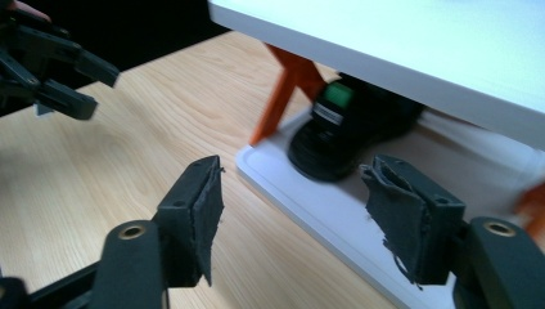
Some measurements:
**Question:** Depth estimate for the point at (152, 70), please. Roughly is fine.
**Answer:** 47 centimeters

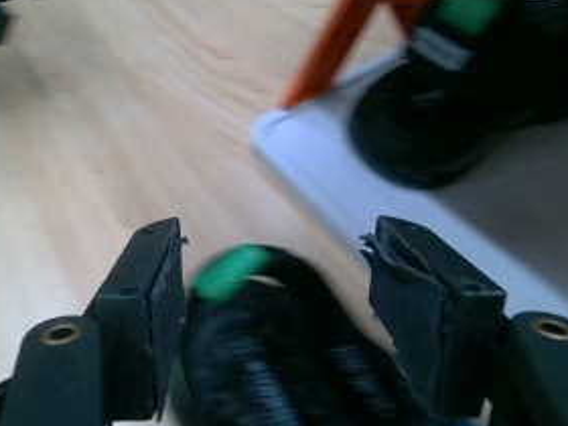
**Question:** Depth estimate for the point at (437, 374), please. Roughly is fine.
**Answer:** 8 centimeters

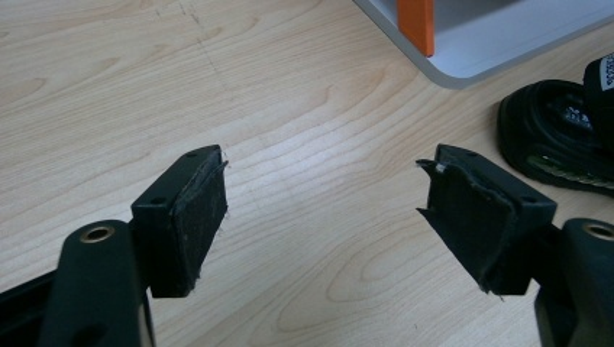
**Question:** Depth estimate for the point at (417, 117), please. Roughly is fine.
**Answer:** 23 centimeters

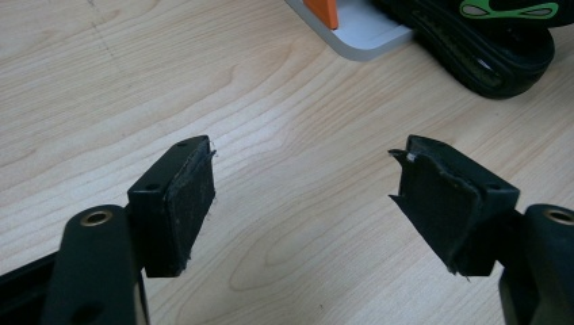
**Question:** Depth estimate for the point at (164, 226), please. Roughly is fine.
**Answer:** 7 centimeters

